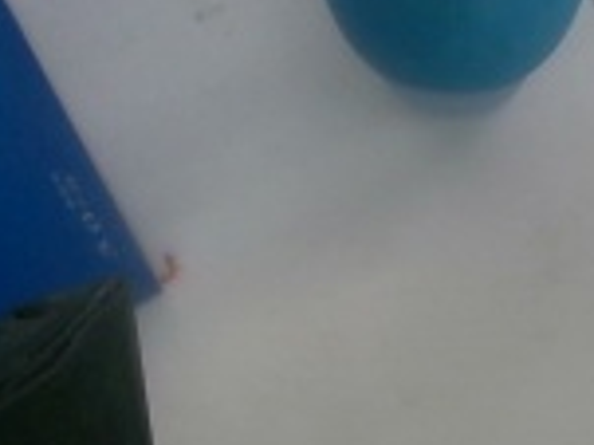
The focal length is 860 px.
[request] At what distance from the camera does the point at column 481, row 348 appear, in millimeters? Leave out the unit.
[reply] 319
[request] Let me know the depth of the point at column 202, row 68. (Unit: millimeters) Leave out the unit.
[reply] 325
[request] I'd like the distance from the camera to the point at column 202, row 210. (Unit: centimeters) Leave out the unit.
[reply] 33.1
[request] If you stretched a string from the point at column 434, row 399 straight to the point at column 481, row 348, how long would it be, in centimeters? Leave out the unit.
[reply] 2.7
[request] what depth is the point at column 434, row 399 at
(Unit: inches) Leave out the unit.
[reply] 12.8
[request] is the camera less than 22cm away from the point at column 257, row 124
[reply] no
